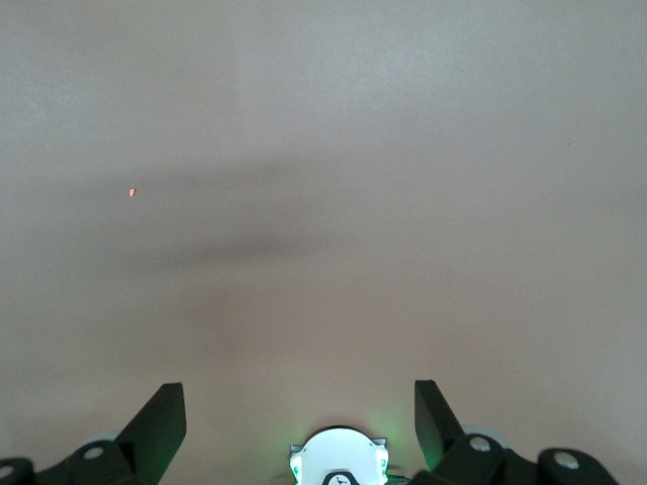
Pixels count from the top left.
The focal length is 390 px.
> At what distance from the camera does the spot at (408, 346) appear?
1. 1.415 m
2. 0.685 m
2. 0.685 m
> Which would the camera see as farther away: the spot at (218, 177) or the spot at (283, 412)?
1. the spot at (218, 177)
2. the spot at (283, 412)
2. the spot at (283, 412)
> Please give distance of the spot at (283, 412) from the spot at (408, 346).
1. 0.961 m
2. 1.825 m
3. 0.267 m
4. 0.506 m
3. 0.267 m
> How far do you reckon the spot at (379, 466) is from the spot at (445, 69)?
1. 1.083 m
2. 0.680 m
2. 0.680 m
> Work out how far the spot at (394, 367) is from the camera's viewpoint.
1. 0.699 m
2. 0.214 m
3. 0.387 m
1. 0.699 m
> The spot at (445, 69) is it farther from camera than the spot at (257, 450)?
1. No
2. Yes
1. No
